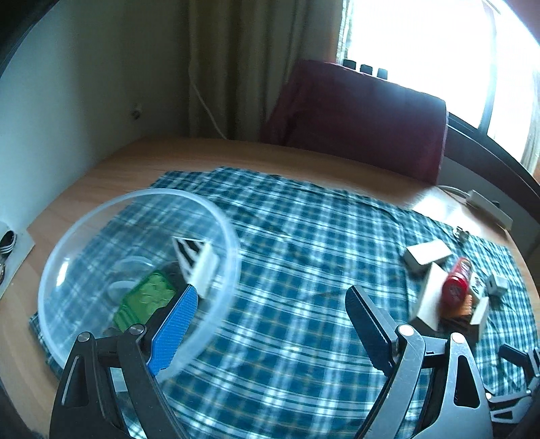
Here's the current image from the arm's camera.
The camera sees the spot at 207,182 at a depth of 30.9 centimeters.
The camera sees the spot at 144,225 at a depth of 23.2 centimeters.
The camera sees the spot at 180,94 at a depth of 57.0 centimeters.
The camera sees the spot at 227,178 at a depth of 32.0 centimeters.
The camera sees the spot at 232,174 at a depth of 33.1 centimeters.
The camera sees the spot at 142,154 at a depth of 41.4 centimeters.
